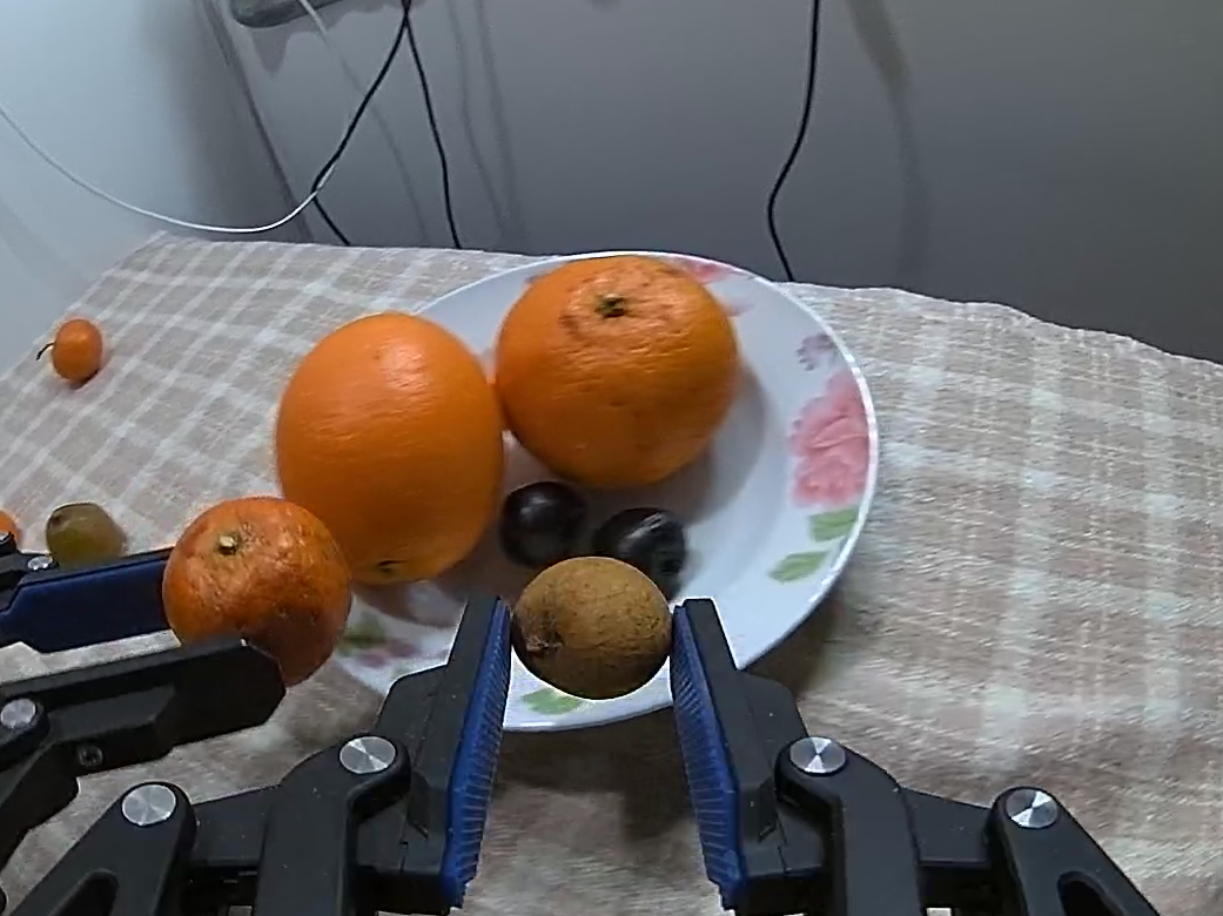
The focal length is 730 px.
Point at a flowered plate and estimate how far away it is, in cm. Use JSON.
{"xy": [775, 502], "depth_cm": 19.4}
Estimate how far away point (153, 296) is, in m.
0.417
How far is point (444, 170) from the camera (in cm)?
53.1
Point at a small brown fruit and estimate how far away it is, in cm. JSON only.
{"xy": [592, 624], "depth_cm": 11.2}
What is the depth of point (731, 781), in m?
0.077
